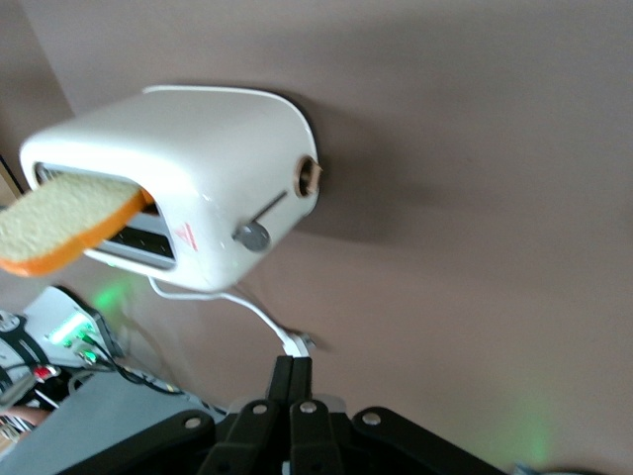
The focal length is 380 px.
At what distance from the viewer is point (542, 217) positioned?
1.051 feet

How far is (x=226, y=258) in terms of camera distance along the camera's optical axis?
282 millimetres

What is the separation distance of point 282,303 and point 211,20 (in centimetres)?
35.5

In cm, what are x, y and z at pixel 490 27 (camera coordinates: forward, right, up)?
(26.6, 11.9, 14.9)

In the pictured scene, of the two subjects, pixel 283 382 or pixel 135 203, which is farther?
pixel 135 203

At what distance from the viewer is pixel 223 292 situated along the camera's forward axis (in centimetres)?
58.9

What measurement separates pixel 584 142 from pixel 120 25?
45.4 centimetres

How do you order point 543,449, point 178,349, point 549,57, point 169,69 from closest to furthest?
point 549,57, point 169,69, point 543,449, point 178,349

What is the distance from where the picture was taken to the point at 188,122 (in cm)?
29.9

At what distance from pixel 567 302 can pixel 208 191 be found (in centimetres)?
33.3

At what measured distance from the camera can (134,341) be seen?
2.840ft

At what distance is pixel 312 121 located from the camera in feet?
1.200

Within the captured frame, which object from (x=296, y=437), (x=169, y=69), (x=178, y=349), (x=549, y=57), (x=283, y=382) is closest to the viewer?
(x=296, y=437)

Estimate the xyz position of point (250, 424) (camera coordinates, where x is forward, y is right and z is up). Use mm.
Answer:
(101, -19, -50)

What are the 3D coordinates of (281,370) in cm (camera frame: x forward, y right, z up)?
(13.8, -1.4, -4.8)

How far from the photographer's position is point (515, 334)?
398mm

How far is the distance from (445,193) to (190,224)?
22.3 centimetres

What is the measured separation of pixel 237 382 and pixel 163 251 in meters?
0.507

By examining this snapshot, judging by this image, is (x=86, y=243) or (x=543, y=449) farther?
(x=543, y=449)

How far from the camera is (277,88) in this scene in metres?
0.363

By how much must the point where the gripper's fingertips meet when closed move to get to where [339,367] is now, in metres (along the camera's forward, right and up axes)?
(0.411, 0.038, -0.139)

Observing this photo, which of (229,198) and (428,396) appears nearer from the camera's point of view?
(229,198)

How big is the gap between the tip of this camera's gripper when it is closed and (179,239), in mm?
168

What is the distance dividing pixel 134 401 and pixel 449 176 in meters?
0.941

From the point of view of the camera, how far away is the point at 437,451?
3.45 inches

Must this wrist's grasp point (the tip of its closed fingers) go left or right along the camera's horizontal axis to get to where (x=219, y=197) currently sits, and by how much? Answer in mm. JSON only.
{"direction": "left", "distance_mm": 60}

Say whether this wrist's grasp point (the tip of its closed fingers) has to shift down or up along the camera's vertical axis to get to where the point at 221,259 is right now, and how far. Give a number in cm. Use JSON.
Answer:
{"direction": "up", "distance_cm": 3.7}
